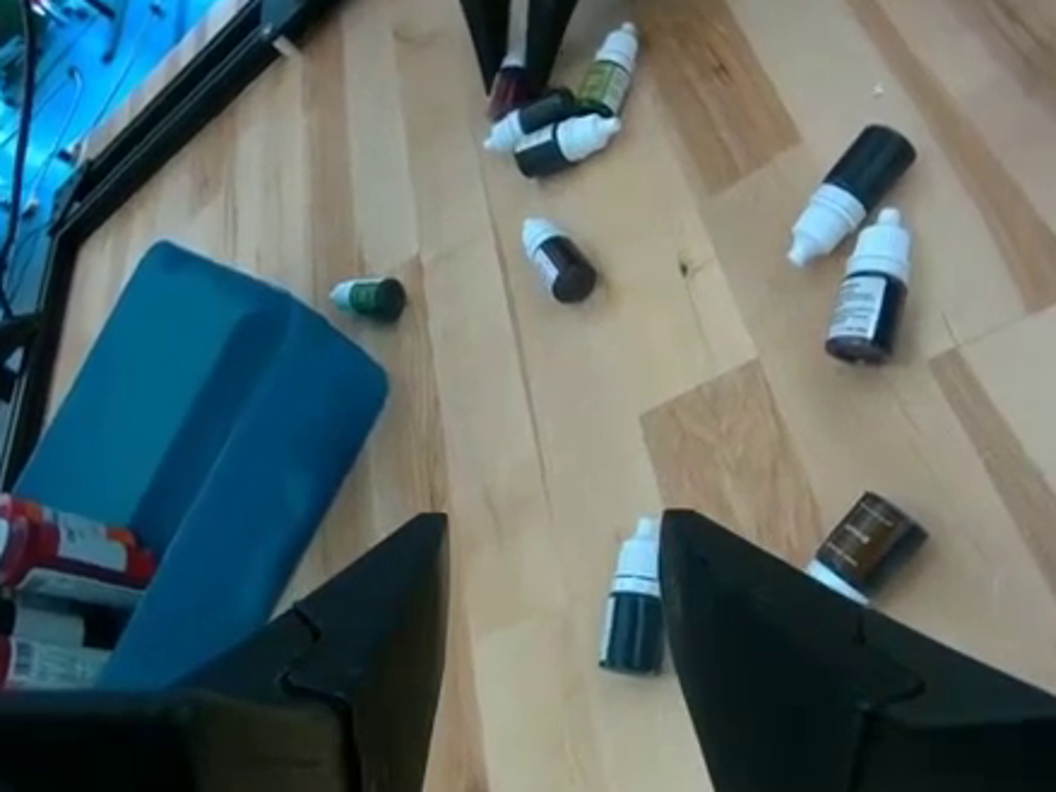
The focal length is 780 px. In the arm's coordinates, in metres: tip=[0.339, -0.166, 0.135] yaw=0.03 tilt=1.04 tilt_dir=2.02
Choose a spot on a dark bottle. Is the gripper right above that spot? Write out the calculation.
Dark bottle: pixel (631, 605)
Where the gripper would land: (831, 712)
Error right in the picture ≈ -0.048 m
Error up in the picture ≈ 0.033 m
Picture right, in the arm's axes = (cos(yaw), sin(yaw)) = (cos(0.03), sin(0.03)) = (1.000, 0.030)
Picture up, in the arm's axes = (-sin(yaw), cos(yaw)) = (-0.030, 1.000)
Move = error right × picture right + error up × picture up = -0.048 × (1.000, 0.030) + 0.033 × (-0.030, 1.000) = (-0.049, 0.032) m
New position = tip + move = (0.339, -0.166) + (-0.049, 0.032) = (0.290, -0.134) m
Distance to move = √((-0.049)² + 0.032²) = 0.059 m
Lined up (within 0.02 m)? 0.059 ≥ 0.02, so no
